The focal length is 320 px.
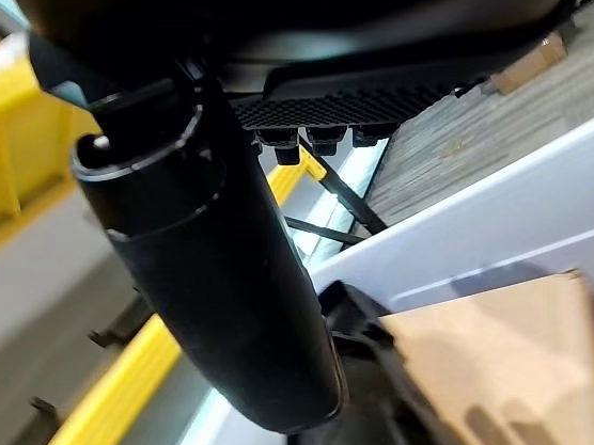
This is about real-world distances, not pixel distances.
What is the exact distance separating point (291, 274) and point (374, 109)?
4.1cm

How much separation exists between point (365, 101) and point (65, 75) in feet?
0.176

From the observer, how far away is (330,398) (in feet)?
0.273

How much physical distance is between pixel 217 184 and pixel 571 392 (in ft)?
0.658

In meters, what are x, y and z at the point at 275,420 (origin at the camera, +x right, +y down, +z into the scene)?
(-0.006, 0.051, 0.080)

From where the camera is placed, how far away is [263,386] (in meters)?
0.074

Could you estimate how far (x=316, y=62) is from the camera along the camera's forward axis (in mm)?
58

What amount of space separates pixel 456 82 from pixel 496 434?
189 millimetres

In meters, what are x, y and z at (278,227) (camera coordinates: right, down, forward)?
(-0.004, 0.001, 0.069)

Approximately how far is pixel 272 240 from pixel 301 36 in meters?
0.036

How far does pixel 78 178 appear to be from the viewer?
0.054 m

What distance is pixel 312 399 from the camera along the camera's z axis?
0.261 ft

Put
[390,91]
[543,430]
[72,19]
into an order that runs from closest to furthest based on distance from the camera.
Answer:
[72,19] < [390,91] < [543,430]

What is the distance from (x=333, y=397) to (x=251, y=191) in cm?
6.0

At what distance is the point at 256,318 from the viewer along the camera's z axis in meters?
0.068

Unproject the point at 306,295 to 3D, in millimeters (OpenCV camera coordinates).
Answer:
(2, 17, 76)

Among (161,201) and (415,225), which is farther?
(415,225)

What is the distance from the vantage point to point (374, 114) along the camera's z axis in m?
0.076

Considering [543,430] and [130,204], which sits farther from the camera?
[543,430]

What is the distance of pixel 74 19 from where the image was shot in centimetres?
4.4

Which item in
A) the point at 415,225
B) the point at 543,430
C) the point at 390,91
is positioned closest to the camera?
the point at 390,91

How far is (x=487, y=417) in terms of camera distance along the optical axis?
0.565 ft

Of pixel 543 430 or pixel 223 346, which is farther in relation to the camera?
pixel 543 430
